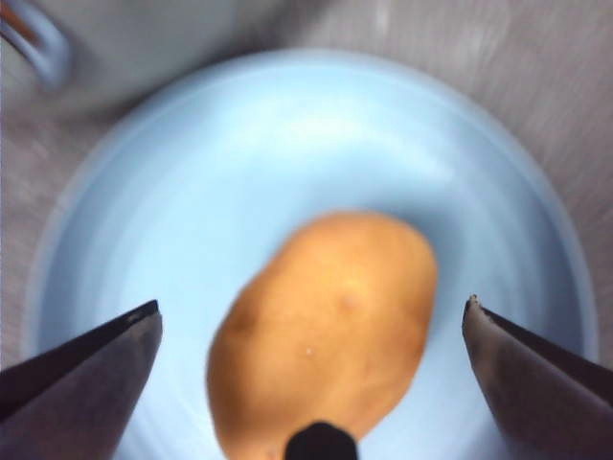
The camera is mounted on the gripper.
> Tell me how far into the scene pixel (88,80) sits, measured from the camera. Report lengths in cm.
15 centimeters
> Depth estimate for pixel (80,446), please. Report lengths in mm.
92 millimeters
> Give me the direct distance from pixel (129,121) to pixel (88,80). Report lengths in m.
0.05 meters
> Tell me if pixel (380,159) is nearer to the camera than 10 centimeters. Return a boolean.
false
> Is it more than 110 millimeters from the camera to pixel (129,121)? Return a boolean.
true
